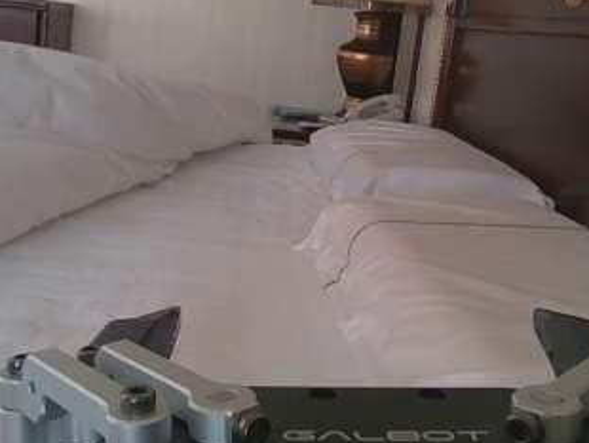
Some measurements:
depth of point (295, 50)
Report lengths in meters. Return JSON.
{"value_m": 3.92}
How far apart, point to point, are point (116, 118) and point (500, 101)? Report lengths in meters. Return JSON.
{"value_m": 0.94}
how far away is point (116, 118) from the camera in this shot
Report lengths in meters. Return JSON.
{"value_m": 1.31}
